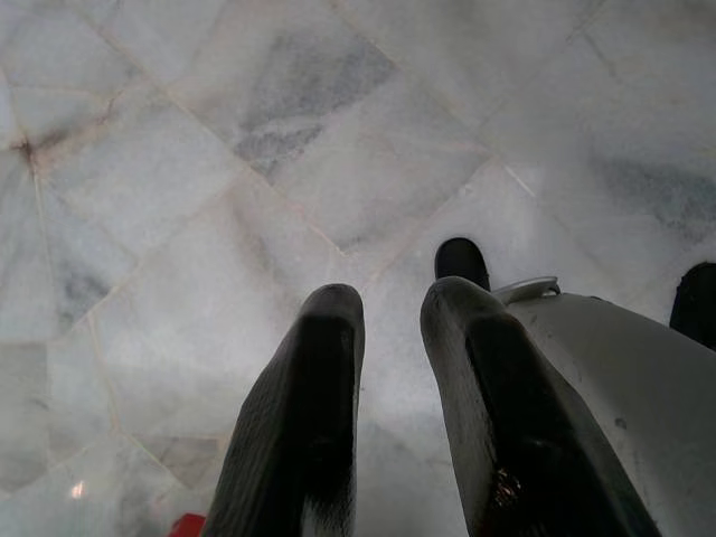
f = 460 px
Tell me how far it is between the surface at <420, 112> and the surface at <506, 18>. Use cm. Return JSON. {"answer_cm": 17}
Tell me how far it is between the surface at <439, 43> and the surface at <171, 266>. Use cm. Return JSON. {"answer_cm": 53}
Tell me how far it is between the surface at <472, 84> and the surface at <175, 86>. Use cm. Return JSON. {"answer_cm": 45}
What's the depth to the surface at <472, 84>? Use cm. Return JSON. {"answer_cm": 64}
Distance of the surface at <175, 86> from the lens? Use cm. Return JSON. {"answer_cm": 70}
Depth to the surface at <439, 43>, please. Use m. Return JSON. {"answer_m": 0.64}
